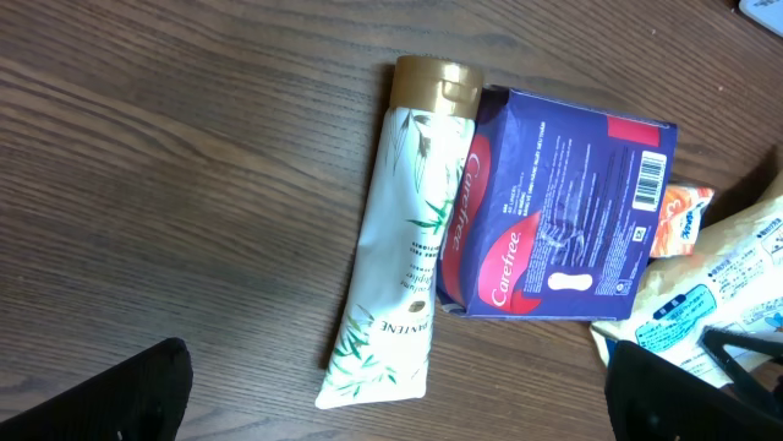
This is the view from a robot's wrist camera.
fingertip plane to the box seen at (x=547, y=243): 4.6 inches
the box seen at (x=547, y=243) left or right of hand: right
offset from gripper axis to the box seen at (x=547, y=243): right 3.3 inches, down 1.2 inches
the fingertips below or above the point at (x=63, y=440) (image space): above
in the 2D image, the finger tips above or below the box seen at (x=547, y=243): below
